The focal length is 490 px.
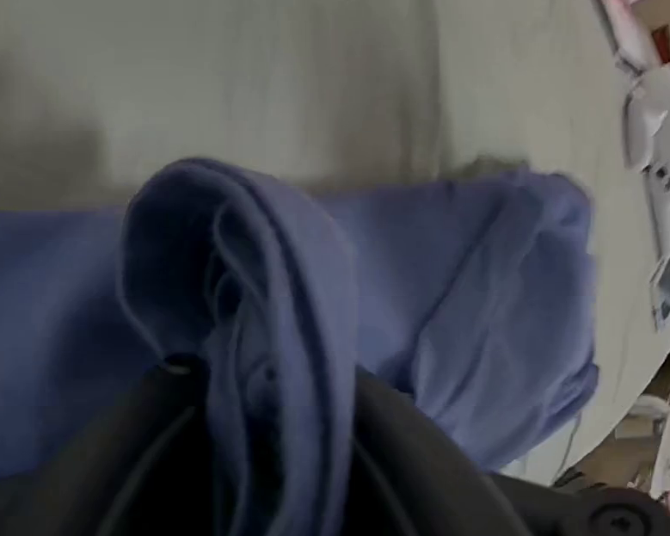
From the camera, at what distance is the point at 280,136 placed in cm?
19.5

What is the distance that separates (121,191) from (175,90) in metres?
0.04

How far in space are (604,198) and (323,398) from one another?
1.560ft

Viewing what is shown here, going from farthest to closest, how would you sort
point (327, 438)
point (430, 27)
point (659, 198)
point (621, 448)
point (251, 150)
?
point (621, 448) → point (659, 198) → point (430, 27) → point (251, 150) → point (327, 438)

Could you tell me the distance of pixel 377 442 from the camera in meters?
0.08

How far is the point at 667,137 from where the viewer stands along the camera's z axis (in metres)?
0.63

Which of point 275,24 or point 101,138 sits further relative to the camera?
point 275,24

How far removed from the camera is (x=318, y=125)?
0.21 meters

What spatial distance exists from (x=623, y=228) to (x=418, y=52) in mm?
370

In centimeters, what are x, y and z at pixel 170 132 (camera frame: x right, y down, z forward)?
(-5.9, -4.8, 16.3)

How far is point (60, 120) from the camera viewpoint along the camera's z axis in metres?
0.14

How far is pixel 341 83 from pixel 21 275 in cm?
16.4

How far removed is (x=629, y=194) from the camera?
0.53 meters

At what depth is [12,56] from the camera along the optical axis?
125 mm

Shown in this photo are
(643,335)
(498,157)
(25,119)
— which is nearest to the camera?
(25,119)

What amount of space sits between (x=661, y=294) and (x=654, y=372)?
0.345ft

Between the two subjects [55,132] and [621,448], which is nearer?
[55,132]

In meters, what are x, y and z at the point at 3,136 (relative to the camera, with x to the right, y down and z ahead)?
(-0.103, -0.036, 0.125)

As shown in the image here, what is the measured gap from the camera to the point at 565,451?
1.204 ft

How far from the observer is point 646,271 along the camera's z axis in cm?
55.4

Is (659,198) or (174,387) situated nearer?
(174,387)

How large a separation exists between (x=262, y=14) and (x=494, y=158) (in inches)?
7.18

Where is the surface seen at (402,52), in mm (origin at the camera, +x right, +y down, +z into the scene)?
(40, -118, 253)
